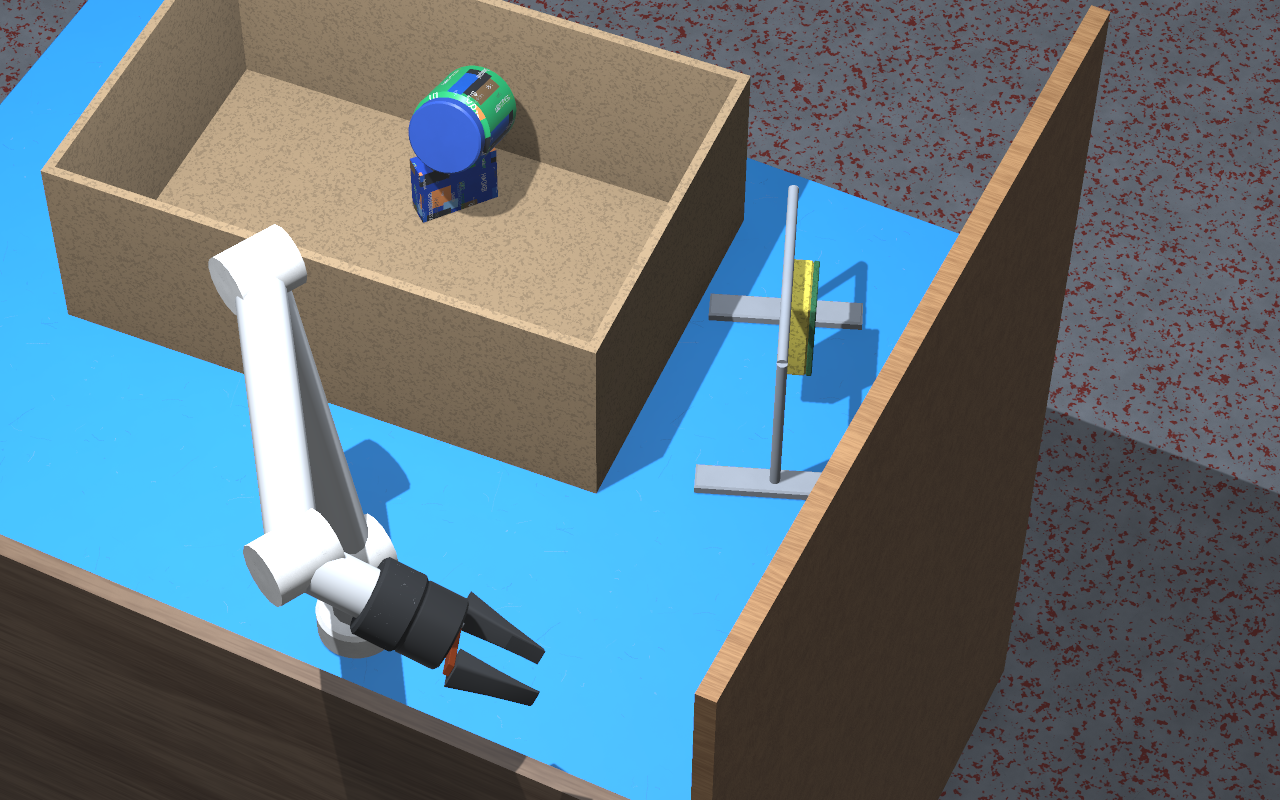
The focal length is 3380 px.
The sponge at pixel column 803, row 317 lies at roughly 10.9 feet from the camera.
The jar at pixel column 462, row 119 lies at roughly 11.3 feet from the camera.
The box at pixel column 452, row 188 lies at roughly 11.8 feet from the camera.
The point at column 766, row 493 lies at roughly 11.1 feet from the camera.
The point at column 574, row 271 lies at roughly 11.7 feet from the camera.
